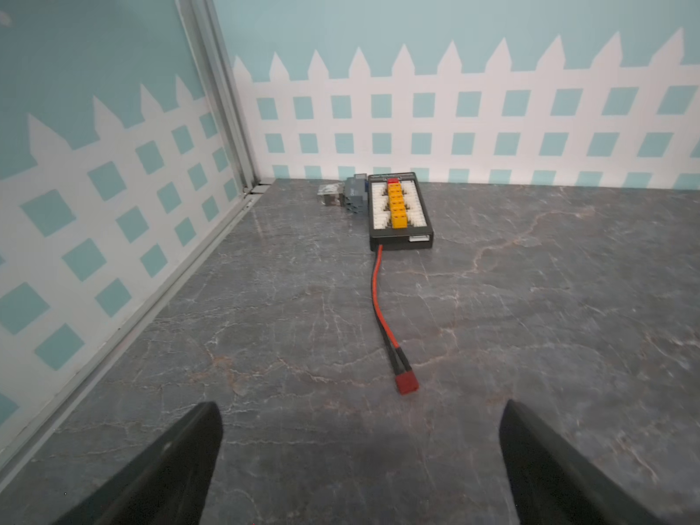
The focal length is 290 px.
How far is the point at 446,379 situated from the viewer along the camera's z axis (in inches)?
8.15

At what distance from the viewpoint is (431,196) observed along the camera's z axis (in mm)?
392

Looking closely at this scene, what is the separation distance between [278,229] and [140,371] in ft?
0.632

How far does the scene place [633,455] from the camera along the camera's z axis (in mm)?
164

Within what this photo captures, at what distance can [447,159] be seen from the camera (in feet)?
1.450

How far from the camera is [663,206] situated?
0.333 m

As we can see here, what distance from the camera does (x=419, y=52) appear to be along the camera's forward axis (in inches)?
14.62

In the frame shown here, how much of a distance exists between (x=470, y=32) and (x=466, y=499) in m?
0.436

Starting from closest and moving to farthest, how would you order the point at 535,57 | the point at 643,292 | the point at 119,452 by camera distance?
the point at 119,452 → the point at 643,292 → the point at 535,57

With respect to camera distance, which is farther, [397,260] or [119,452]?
[397,260]

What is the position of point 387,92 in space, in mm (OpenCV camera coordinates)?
(53, -225, 406)

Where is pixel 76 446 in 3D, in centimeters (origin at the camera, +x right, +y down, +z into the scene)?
(-17.9, 11.3, 20.0)

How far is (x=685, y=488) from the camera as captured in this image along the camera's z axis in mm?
151

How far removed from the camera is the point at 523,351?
217mm

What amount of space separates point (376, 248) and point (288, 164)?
0.275m

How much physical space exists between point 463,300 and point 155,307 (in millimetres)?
314
